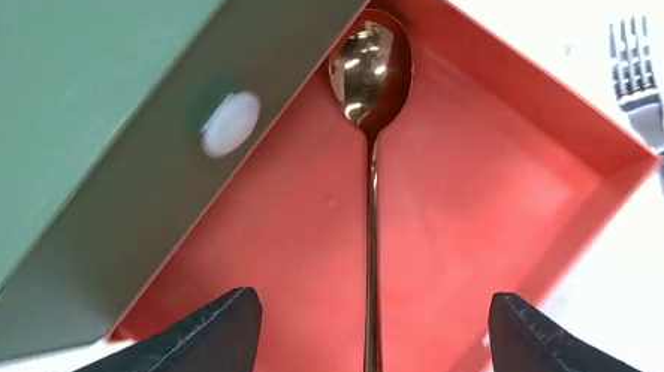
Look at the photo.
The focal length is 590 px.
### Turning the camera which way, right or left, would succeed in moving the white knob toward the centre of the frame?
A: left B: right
A: left

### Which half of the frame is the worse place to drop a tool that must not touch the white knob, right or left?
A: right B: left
B: left

